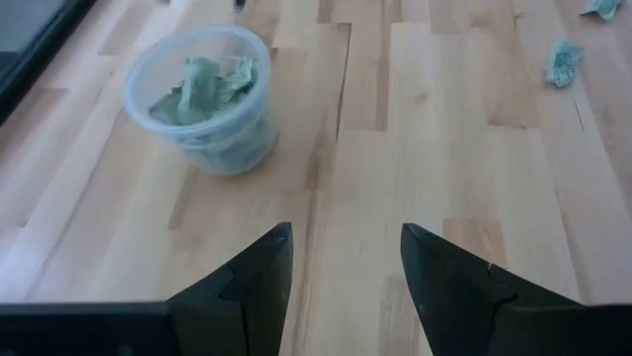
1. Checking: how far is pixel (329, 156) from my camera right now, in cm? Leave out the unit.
28.0
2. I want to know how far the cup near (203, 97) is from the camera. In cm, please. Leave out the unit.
23.1
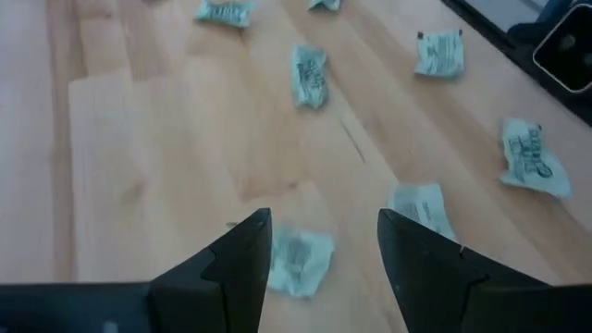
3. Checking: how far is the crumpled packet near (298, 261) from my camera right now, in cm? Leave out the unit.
14.7
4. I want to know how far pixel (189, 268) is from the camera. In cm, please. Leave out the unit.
6.4
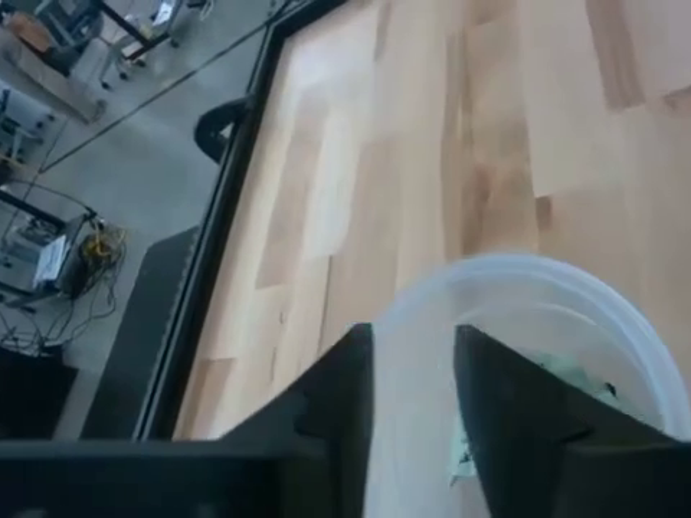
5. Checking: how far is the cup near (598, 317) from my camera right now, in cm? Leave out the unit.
13.1
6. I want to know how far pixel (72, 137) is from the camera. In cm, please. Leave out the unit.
433.1
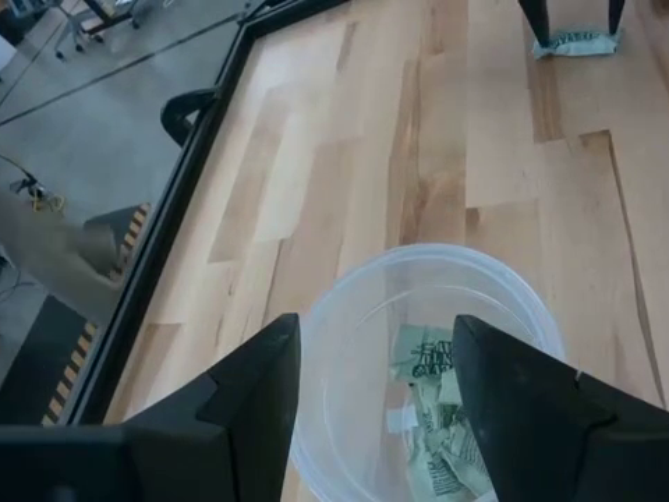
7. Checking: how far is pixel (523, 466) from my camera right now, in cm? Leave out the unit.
7.4
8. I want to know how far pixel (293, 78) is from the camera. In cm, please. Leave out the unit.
47.8
